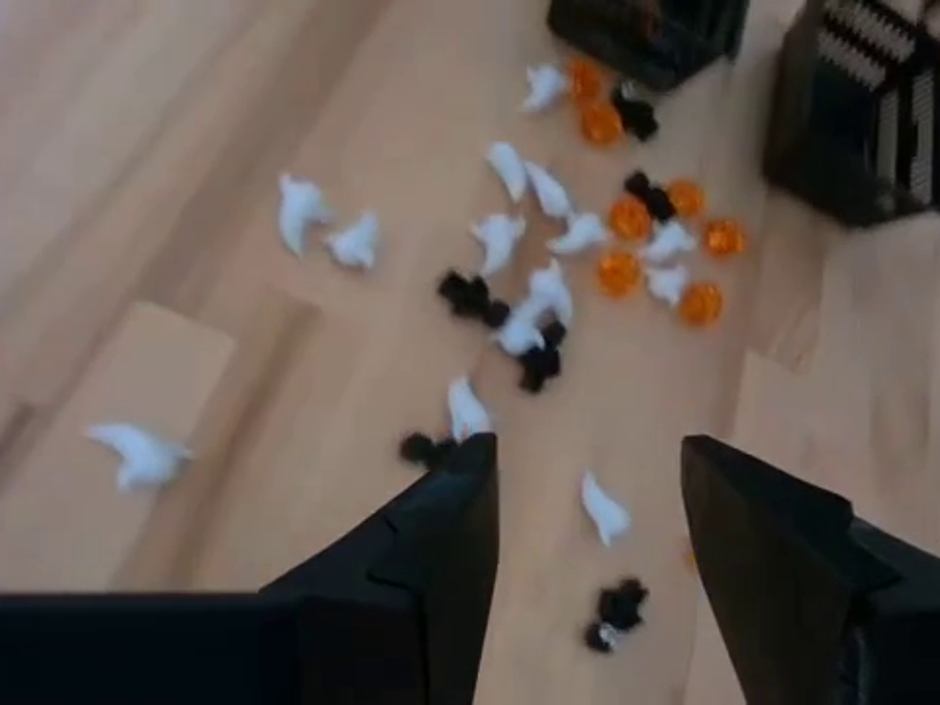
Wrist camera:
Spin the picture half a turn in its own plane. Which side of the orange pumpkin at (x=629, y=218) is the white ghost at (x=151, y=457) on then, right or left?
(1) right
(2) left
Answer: (1) right
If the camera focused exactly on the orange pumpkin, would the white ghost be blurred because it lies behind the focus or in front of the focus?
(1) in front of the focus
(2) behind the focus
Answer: (1) in front of the focus
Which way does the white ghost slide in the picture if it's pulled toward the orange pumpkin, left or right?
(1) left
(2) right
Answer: (2) right
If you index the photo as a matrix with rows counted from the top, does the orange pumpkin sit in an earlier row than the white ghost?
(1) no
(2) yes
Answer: (2) yes
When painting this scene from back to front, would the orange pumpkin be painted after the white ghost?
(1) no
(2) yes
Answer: (1) no
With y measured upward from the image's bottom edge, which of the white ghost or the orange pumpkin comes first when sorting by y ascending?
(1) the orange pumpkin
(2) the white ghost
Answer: (2) the white ghost
